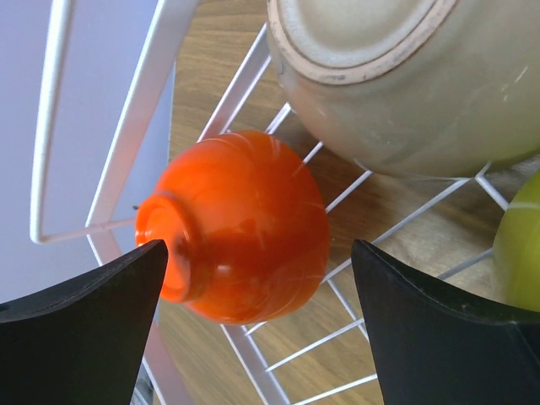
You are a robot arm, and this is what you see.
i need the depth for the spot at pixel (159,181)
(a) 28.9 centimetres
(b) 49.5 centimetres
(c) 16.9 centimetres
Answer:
c
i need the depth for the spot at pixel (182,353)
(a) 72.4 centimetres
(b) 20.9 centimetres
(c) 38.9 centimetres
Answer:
c
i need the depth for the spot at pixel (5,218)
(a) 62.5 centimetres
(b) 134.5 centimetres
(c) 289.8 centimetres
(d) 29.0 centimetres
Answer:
d
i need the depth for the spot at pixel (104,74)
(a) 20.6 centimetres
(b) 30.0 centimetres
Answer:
b
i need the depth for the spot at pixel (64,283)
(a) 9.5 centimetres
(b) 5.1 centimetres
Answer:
a
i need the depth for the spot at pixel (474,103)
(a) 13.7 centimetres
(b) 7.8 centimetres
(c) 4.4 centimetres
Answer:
b
